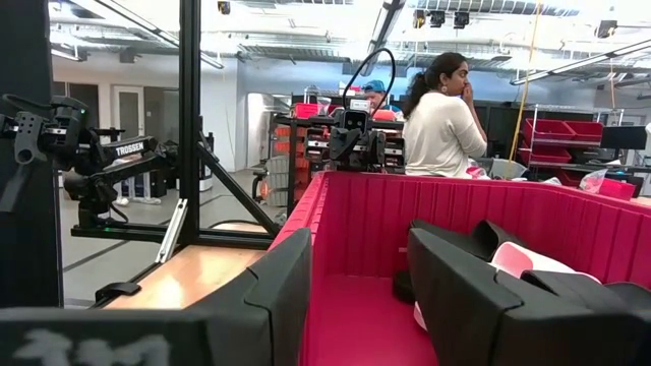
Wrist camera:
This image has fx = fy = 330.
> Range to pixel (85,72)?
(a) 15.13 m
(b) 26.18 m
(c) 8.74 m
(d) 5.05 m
(d) 5.05 m
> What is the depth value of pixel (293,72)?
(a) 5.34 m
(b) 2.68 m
(a) 5.34 m
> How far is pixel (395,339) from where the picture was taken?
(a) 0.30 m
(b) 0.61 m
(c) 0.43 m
(c) 0.43 m
